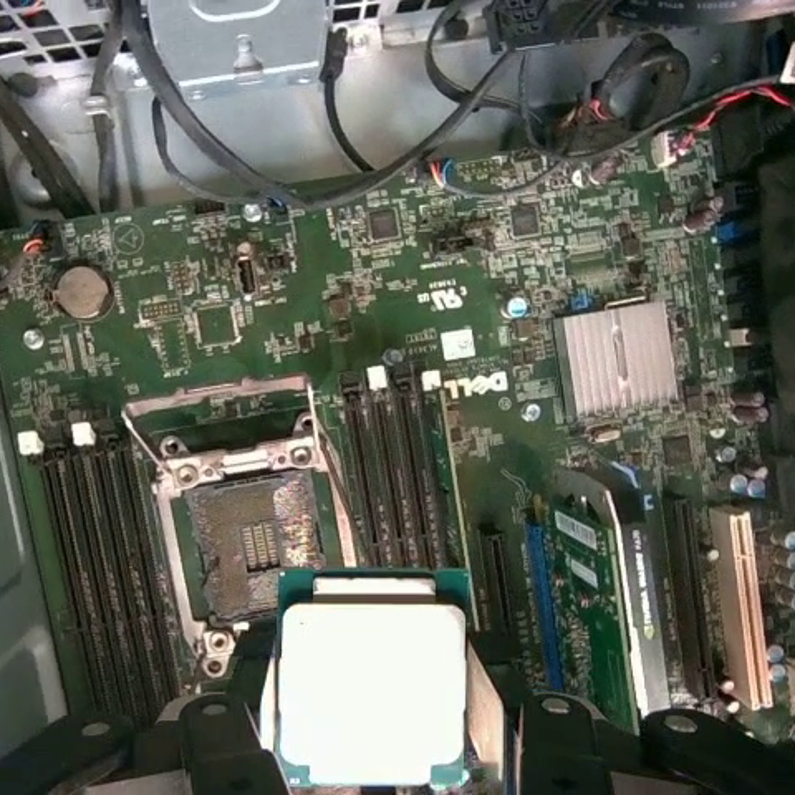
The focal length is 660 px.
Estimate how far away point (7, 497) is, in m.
0.26
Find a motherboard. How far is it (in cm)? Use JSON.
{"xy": [414, 376], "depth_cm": 26.6}
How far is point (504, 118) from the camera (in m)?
0.28
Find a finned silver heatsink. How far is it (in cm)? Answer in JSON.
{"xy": [616, 360], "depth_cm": 26.9}
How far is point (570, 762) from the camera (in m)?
0.09
